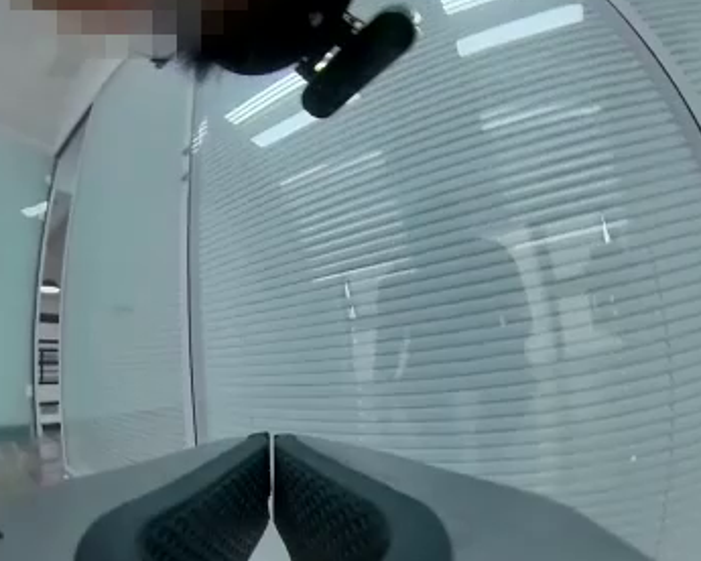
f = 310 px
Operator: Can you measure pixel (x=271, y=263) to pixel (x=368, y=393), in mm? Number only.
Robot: 321
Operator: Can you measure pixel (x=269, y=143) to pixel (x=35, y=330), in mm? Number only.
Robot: 2280
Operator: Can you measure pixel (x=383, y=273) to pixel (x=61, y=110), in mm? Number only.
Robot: 2971
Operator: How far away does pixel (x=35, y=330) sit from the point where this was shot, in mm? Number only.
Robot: 1447
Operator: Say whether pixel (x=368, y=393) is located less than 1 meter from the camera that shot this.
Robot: Yes.
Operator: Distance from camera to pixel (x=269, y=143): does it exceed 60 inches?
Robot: No.
